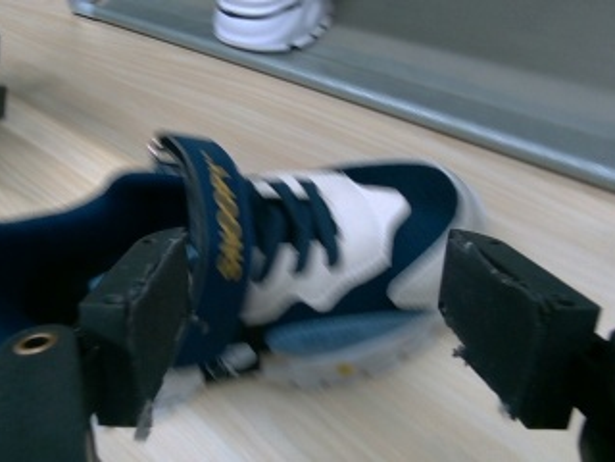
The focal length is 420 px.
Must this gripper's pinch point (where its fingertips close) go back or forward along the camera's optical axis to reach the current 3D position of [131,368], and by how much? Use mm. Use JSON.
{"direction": "back", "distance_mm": 47}

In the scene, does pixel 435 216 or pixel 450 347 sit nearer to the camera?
pixel 435 216

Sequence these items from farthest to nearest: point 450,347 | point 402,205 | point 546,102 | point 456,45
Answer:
point 456,45 > point 546,102 > point 450,347 > point 402,205

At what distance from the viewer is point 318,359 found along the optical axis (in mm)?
170

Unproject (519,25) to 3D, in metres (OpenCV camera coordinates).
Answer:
(0.138, -0.134, 0.282)

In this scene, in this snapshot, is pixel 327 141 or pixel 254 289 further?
pixel 327 141

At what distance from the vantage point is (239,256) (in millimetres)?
134

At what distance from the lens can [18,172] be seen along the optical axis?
285 mm

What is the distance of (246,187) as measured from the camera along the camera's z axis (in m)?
0.147

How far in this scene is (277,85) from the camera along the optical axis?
29.1 centimetres

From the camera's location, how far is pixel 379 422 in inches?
7.16

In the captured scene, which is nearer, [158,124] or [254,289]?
[254,289]

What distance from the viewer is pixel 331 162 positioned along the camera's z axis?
0.252m

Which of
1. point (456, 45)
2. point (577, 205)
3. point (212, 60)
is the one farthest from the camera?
point (212, 60)

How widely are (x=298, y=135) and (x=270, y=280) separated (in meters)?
0.140

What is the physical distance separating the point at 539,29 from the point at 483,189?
0.425 feet

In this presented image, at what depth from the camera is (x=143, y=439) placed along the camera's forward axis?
0.184m

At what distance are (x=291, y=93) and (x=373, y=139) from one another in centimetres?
7.0

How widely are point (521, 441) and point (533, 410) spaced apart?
12.2cm

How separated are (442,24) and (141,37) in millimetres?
239

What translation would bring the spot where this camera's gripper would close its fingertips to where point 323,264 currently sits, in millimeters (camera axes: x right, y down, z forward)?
(5, 6, 44)

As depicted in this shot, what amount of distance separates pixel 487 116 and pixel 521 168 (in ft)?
0.121

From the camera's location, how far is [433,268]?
169 millimetres

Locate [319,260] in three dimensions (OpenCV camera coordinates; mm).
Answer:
(4, 11, 157)

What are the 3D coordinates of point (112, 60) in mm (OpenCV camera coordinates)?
(-161, -140, 332)

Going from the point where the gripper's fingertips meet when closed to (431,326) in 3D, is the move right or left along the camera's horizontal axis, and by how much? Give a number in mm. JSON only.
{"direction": "right", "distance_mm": 53}

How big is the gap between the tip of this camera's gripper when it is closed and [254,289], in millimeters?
42
